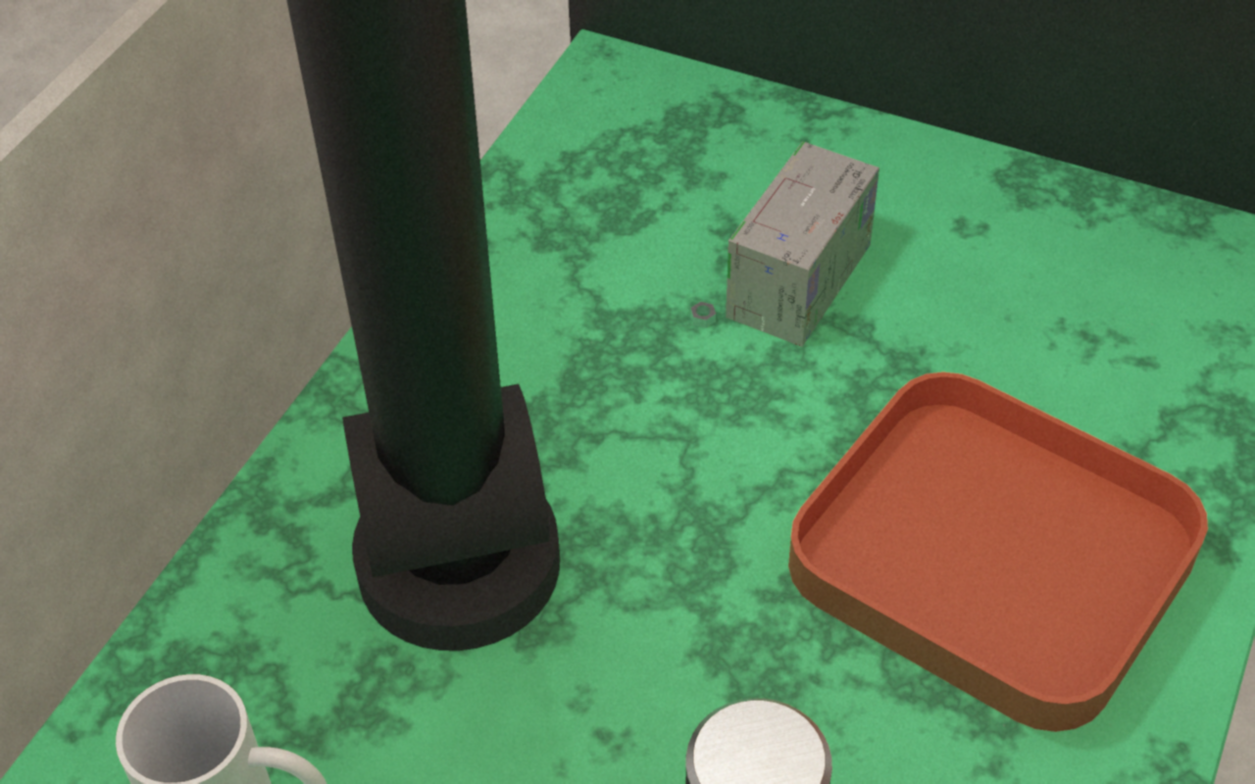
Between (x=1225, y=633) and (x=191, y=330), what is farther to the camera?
(x=191, y=330)

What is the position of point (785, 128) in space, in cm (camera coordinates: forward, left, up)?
(137.2, -12.4, 20.5)

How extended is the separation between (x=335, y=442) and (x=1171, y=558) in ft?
1.780

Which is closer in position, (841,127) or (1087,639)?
(1087,639)

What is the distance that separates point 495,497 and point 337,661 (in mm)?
158

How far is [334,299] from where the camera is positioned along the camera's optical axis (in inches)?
66.04

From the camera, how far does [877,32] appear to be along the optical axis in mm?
1332

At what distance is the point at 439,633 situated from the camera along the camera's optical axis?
3.422 ft

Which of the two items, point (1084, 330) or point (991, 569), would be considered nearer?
point (991, 569)

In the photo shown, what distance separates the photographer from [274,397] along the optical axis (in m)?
1.627

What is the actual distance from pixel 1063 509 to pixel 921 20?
1.318ft

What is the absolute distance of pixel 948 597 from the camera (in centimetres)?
107.7

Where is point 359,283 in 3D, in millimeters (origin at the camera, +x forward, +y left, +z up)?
(838, 128, 52)

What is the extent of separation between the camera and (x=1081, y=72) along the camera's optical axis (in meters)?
1.277

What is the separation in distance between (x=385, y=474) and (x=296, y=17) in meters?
0.336

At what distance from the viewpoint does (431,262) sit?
819 mm

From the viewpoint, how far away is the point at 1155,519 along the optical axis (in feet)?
3.652
